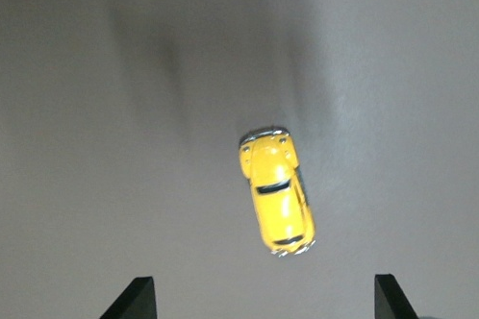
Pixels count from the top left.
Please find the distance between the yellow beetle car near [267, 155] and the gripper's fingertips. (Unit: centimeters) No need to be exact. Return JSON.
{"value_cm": 13}
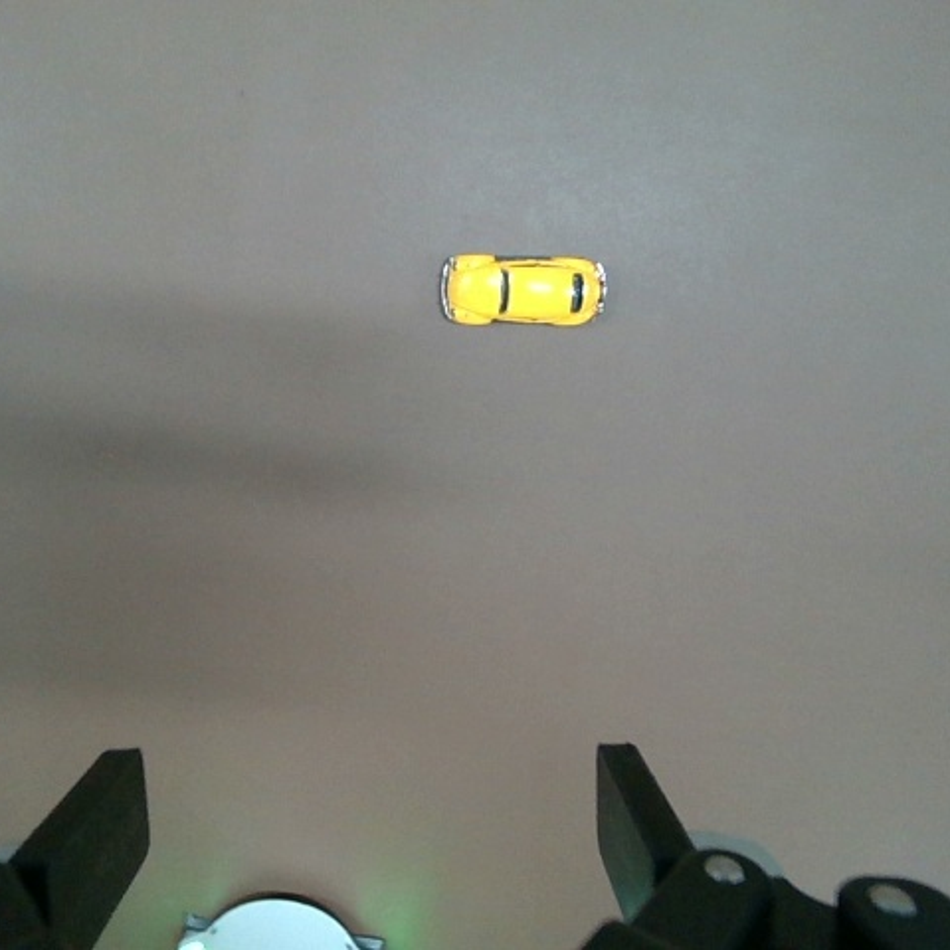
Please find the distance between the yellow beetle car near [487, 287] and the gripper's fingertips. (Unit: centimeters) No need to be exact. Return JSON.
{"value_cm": 39}
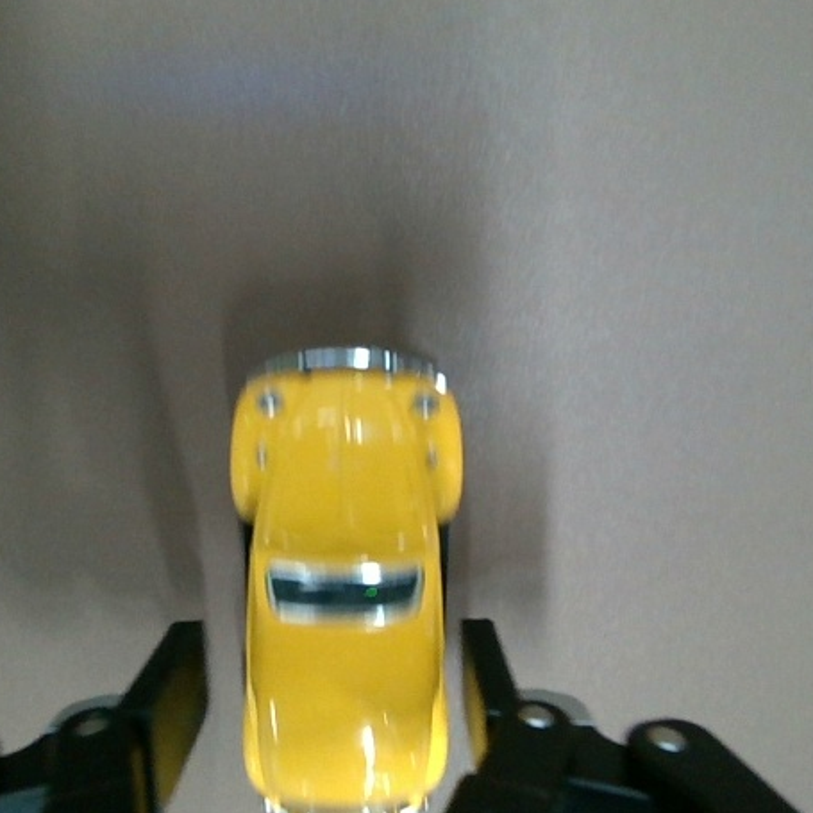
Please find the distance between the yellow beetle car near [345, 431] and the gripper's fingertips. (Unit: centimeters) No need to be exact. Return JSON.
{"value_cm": 6}
